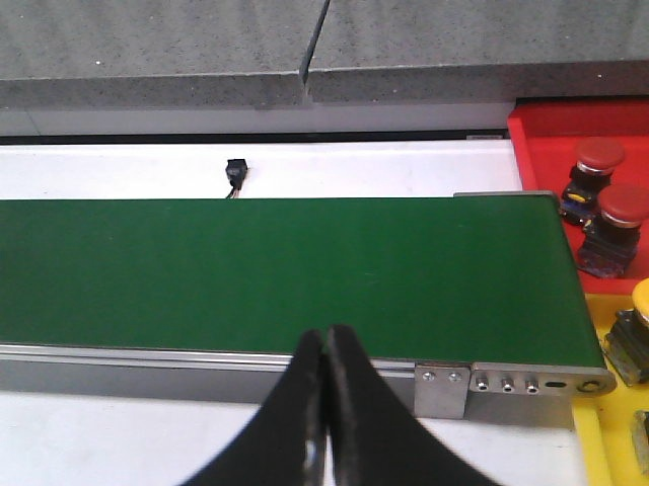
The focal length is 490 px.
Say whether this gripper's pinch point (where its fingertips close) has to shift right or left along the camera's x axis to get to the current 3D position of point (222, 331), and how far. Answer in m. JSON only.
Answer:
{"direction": "left", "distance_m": 0.072}

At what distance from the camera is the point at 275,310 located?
0.34 m

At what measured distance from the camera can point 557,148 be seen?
20.77 inches

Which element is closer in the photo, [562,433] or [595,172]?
[562,433]

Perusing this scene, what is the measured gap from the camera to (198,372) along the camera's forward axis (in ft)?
1.12

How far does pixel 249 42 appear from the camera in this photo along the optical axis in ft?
1.89

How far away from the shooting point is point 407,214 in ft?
1.28

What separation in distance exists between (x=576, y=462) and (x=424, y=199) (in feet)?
0.68

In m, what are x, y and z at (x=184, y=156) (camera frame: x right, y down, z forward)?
(-0.174, -0.091, 0.599)

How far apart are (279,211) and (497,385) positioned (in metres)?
0.21

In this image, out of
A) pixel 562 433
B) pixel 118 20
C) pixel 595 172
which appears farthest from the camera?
pixel 118 20

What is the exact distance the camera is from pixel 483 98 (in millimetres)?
513

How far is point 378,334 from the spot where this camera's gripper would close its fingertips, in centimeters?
20.6

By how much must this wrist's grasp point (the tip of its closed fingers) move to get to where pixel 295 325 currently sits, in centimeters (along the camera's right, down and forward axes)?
(-2.2, 3.1, 21.4)

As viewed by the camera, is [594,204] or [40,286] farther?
[594,204]

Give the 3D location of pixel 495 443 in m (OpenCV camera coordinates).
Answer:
(0.110, 0.139, 0.329)

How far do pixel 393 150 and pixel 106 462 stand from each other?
1.317ft

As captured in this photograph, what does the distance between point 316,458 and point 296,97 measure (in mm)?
504

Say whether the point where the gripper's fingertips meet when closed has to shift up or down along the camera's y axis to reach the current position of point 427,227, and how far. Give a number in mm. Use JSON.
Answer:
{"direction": "up", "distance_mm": 36}

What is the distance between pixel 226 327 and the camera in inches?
13.22

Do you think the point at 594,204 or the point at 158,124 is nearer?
the point at 594,204

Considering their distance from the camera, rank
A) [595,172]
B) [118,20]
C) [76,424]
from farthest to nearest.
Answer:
[118,20], [595,172], [76,424]

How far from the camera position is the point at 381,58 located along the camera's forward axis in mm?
515

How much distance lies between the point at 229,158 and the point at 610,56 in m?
0.41

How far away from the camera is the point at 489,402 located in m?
0.34

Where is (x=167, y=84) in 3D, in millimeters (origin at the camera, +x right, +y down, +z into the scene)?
(-177, -163, 550)

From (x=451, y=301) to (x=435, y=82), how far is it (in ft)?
0.87
